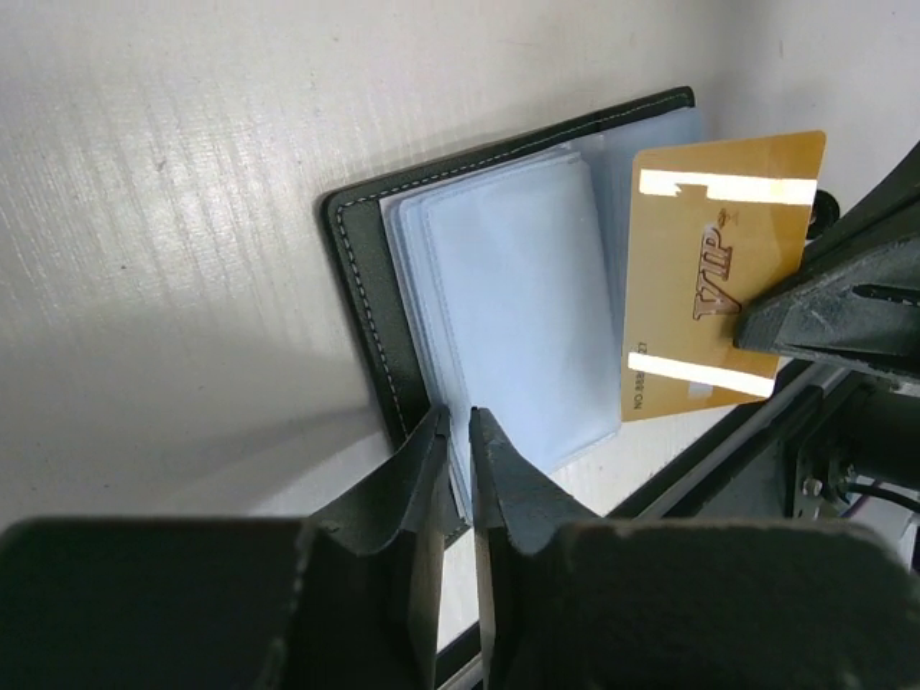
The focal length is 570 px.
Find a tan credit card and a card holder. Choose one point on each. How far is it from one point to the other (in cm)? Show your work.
Tan credit card: at (720, 216), depth ≈ 15.1 cm
Card holder: at (475, 315), depth ≈ 14.2 cm
Gap across the image ≈ 7.2 cm
Depth gap = 15.1 − 14.2 = 0.9 cm
Straight-line distance = √(gap across the image² + depth gap²) = √(7.2² + 0.9²) = 7.3 cm
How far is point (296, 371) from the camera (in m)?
0.125
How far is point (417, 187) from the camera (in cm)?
13.1
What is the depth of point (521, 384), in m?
0.158
